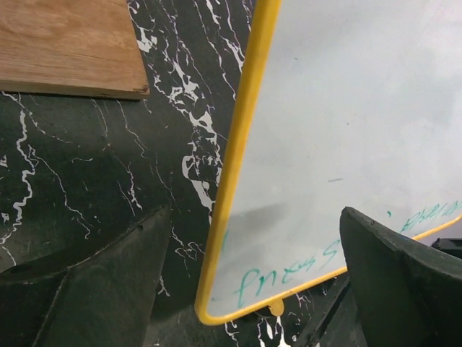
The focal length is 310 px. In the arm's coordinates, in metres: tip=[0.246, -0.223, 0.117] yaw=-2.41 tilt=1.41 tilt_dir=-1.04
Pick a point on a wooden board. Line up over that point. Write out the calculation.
Wooden board: pixel (41, 46)
Where the gripper would land: (252, 213)
Gap right in the picture ≈ -0.086 m
Gap up in the picture ≈ 0.100 m
Picture right, in the arm's axes = (cos(yaw), sin(yaw)) = (cos(-2.41), sin(-2.41)) = (-0.744, -0.668)
Picture up, in the arm's axes = (-sin(yaw), cos(yaw)) = (0.668, -0.744)
Move = gap right × picture right + gap up × picture up = -0.086 × (-0.744, -0.668) + 0.100 × (0.668, -0.744) = (0.131, -0.017) m
Target = tip + move = (0.246, -0.223) + (0.131, -0.017) = (0.377, -0.240) m
Distance to move = √(0.131² + (-0.017)²) = 0.132 m
Already lined up (within 0.02 m)? 0.132 ≥ 0.02, so no
